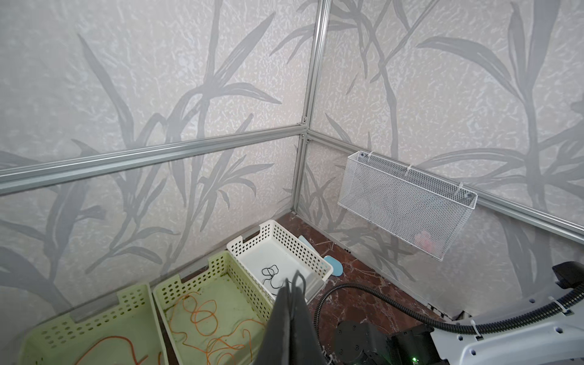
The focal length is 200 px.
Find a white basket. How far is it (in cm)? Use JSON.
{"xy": [420, 207], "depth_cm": 56.1}
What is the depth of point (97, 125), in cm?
40.7
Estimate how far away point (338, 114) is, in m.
0.783
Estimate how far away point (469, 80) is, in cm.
52.3
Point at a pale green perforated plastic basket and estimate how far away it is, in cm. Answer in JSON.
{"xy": [226, 284], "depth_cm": 63.7}
